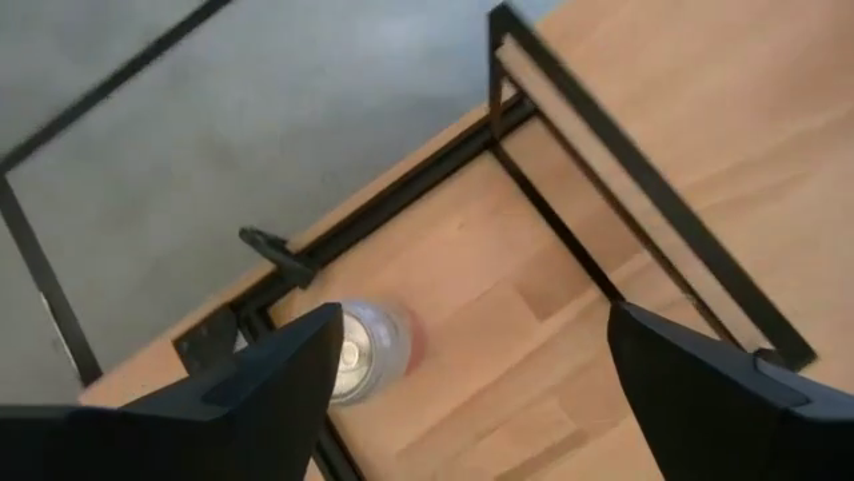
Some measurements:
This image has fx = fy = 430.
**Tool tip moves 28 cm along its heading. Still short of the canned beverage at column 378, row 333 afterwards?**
no

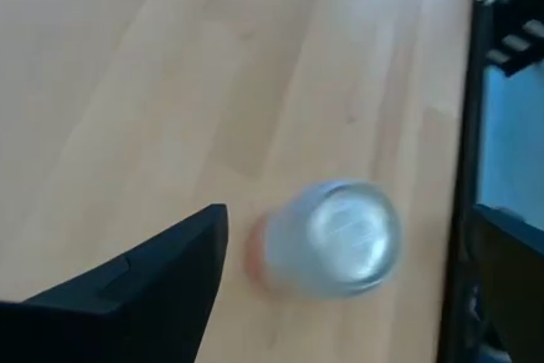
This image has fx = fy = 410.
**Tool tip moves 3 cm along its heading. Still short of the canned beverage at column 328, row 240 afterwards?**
yes

